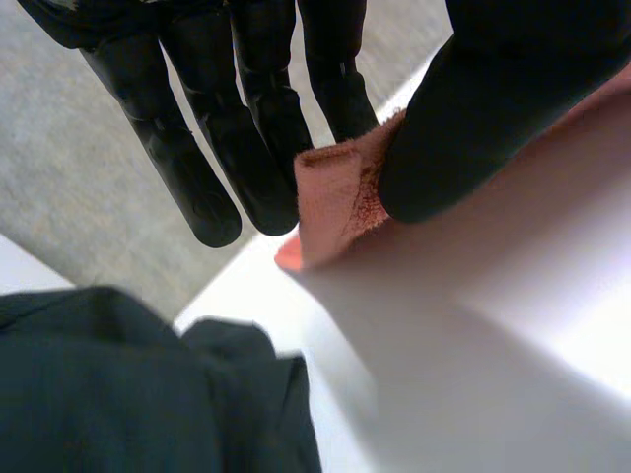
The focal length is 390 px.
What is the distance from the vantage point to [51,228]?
0.572 meters

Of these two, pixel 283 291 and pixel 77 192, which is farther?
pixel 77 192

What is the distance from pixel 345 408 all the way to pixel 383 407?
0.092 feet

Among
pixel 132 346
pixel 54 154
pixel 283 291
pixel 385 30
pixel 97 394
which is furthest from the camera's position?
pixel 385 30

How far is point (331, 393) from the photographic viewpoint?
0.243 m

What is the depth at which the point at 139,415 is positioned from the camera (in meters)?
0.155

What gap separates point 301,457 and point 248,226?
47.8 centimetres

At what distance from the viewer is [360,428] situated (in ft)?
0.686

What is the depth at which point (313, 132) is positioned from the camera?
0.648 metres

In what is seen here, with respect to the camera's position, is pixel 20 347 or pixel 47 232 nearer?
pixel 20 347

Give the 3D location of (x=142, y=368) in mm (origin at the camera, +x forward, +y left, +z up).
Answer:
(171, 77, -57)

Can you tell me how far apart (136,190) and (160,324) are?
43.4 cm

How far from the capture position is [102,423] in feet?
0.489

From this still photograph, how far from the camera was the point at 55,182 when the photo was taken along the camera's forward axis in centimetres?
56.0

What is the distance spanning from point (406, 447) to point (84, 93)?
0.602 metres

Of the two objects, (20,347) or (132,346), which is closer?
(20,347)

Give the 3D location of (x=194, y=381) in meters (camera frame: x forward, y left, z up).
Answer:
(0.174, 0.055, -0.064)

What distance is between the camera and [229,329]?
375 millimetres

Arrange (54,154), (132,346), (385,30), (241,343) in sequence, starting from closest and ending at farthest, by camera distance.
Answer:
1. (132,346)
2. (241,343)
3. (54,154)
4. (385,30)

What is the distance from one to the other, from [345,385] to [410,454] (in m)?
0.065

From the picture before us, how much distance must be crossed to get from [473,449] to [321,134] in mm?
560

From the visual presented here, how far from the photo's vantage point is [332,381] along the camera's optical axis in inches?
9.82

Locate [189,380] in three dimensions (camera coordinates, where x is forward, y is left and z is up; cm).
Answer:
(17.4, 5.7, -6.4)
